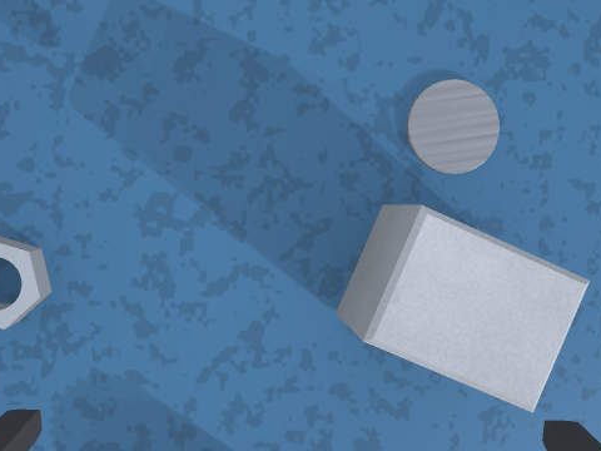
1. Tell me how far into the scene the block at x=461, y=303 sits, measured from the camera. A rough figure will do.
0.13 m.
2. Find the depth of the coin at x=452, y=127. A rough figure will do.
0.16 m.
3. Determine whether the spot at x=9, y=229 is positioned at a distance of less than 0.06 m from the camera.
Nope.
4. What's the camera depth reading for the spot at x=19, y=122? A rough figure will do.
0.15 m.
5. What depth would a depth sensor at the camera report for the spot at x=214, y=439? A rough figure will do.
0.16 m.
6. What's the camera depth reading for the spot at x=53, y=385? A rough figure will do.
0.16 m.
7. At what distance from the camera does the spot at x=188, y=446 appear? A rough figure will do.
0.16 m.
